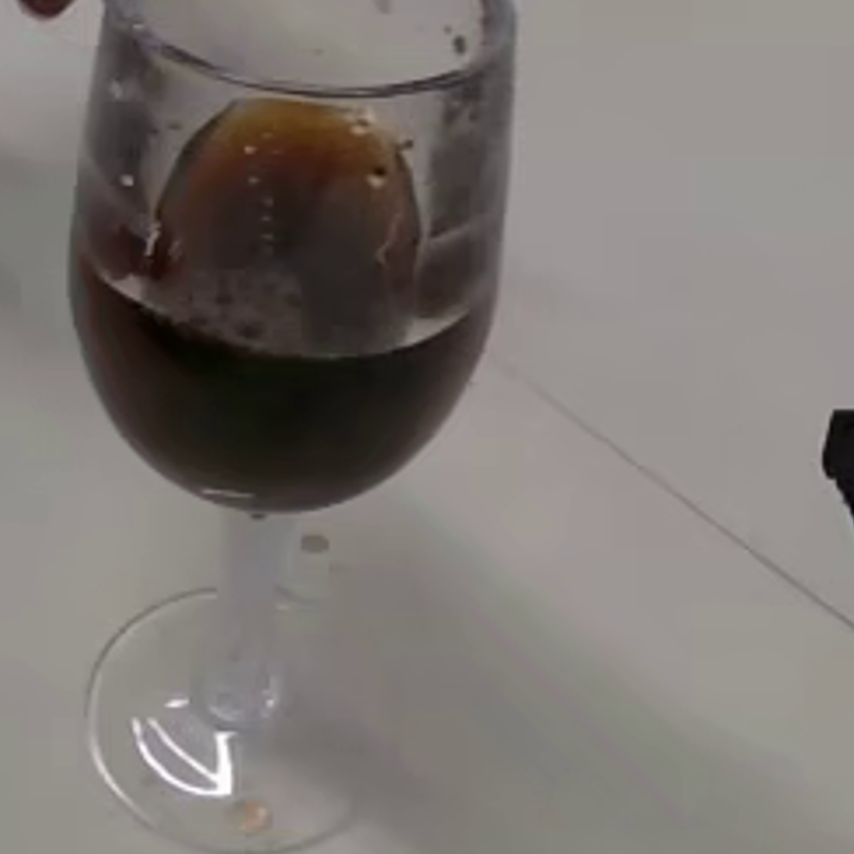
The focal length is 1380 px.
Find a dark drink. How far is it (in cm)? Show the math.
Position in the image: (274, 383)
Endpoints: (87, 373), (449, 413)
Apparent size = sqrt((449 - 87)^2 + (413 - 373)^2) = 364 px
Physical size ≈ 5.7 cm
Depth = focal length * physical size / apparent size = 1380 * 5.7 / 364 = 21.6 cm
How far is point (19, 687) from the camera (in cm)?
30.7
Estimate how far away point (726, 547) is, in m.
0.354
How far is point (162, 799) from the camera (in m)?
0.287
